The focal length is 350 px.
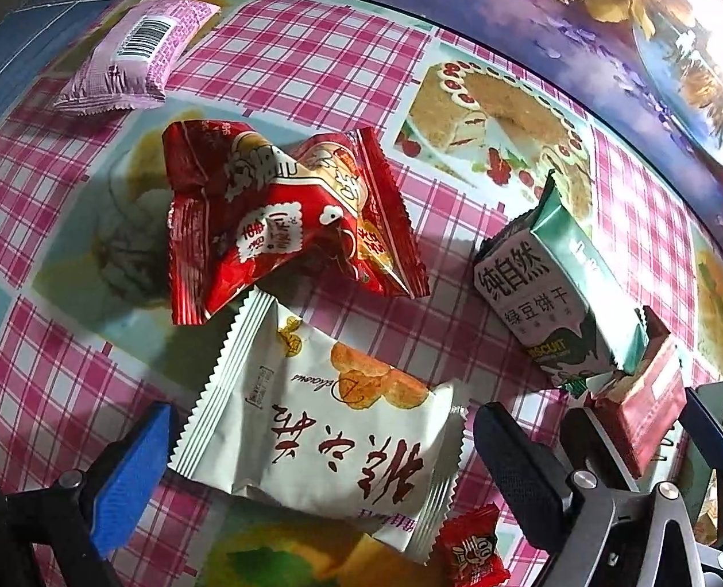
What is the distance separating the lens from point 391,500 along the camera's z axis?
9.4 centimetres

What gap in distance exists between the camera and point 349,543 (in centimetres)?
10.3

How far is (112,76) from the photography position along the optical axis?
107mm

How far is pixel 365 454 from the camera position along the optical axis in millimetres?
95

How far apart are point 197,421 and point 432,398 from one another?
0.07m

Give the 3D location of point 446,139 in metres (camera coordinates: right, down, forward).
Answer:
(0.043, -0.075, 0.157)

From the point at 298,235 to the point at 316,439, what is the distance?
5.8 cm

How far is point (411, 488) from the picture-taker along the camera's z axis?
9.5cm

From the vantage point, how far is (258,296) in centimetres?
11.0

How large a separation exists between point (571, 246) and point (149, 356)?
0.15 metres

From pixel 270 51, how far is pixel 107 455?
0.665ft

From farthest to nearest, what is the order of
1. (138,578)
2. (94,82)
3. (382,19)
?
(382,19)
(94,82)
(138,578)

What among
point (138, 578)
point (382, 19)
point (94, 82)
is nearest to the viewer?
point (138, 578)

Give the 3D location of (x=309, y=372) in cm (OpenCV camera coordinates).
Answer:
(-1.5, 2.3, 10.1)

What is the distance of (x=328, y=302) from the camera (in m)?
0.13

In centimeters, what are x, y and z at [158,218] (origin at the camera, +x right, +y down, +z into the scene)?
(-8.1, -3.1, 12.4)

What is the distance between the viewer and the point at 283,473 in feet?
0.30

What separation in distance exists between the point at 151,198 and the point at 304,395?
103mm

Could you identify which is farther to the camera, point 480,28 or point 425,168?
point 480,28

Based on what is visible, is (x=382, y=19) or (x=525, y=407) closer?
(x=525, y=407)

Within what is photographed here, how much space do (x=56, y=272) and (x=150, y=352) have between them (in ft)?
0.20

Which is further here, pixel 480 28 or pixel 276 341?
pixel 480 28

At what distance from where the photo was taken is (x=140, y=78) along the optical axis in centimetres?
11.2
